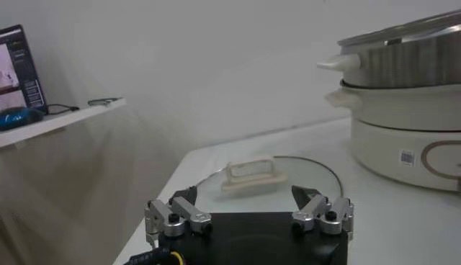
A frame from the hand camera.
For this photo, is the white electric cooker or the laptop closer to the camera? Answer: The white electric cooker
